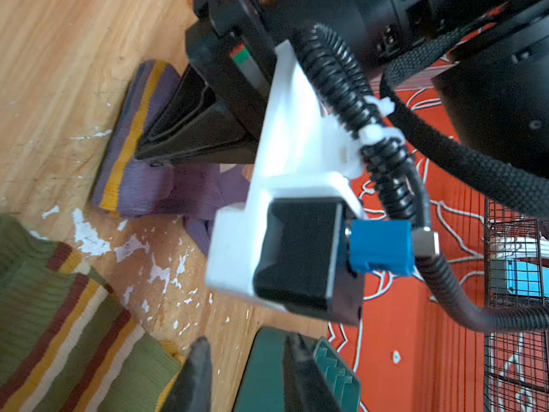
Find the depth of the tray at pixel (260, 389). Use centimeters. 38
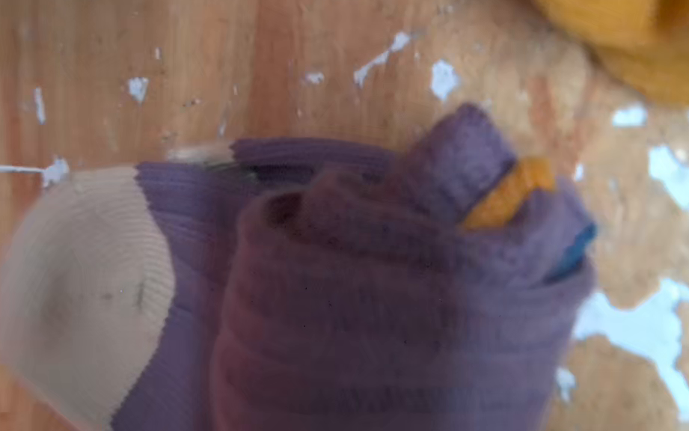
Find the depth of the surface at (202, 108). Use centimeters. 13
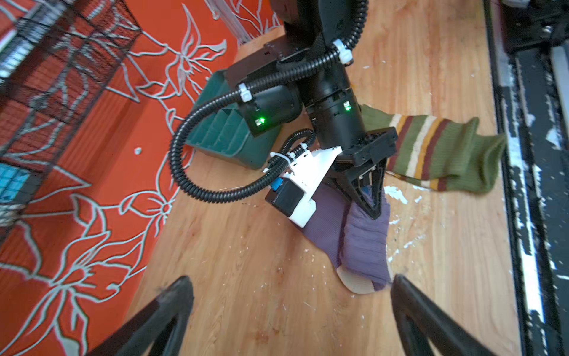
Find the depth of the surface at (468, 99). Use centimeters. 29
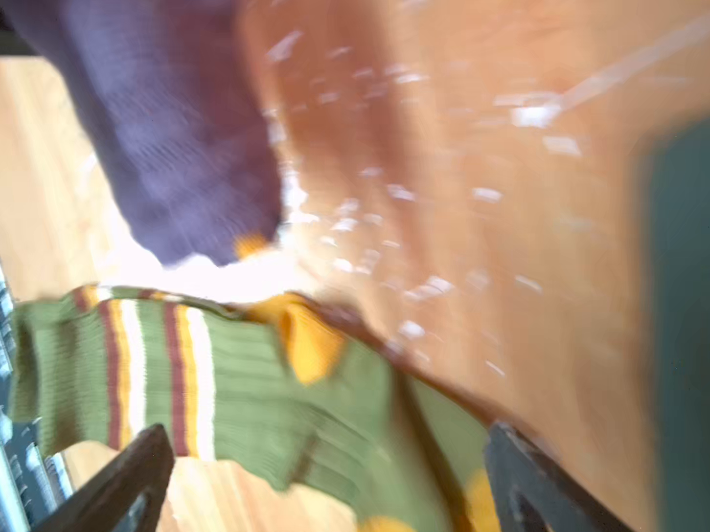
Find the depth of the surface at (151, 513). Use centimeters. 8
